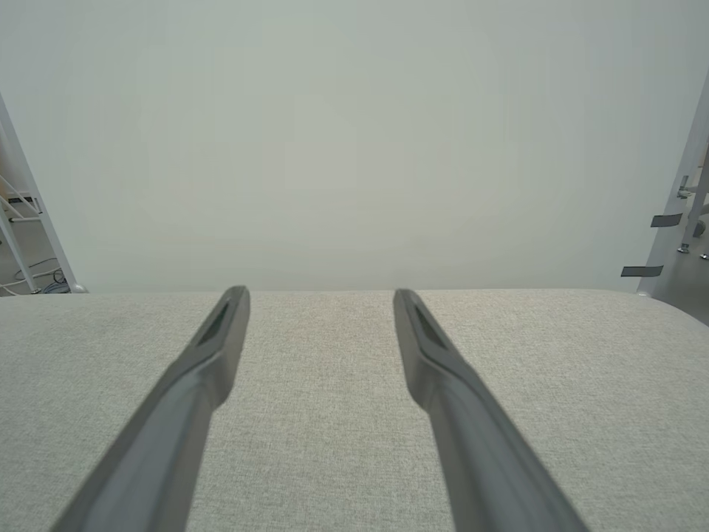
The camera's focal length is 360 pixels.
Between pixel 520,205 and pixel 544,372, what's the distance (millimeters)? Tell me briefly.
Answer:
381 mm or so.
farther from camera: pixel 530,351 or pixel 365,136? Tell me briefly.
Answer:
Pixel 365,136 is deeper.
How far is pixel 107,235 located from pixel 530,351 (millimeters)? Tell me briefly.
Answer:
I get 804 mm.
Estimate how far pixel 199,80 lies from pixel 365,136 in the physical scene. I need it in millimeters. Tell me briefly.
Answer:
Best guess: 296 mm.
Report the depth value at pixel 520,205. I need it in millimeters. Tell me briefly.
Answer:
I'd estimate 651 mm.
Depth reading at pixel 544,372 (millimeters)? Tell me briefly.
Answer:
Somewhere near 344 mm.
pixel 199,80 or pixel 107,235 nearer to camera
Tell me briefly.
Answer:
Pixel 199,80.
